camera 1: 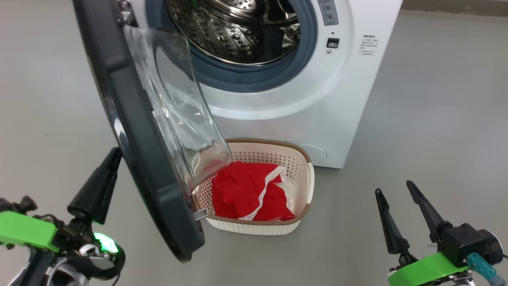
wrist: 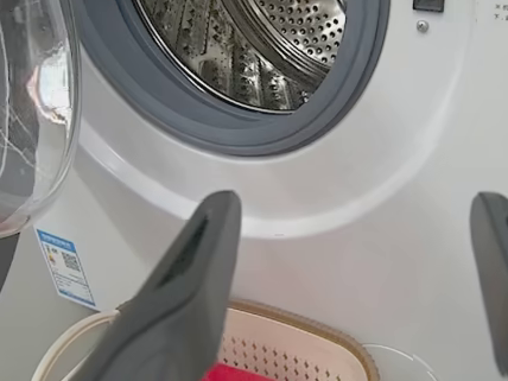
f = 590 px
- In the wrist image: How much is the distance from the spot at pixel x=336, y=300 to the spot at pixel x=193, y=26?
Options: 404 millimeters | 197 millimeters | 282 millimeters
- 404 millimeters
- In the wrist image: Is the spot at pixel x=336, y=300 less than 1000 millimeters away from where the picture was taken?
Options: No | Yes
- Yes
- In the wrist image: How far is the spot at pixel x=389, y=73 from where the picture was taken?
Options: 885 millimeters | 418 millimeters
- 418 millimeters
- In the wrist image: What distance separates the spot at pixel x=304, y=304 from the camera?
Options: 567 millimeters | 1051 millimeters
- 567 millimeters
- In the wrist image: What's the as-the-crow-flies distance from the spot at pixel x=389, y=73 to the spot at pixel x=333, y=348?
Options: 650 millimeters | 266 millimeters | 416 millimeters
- 266 millimeters
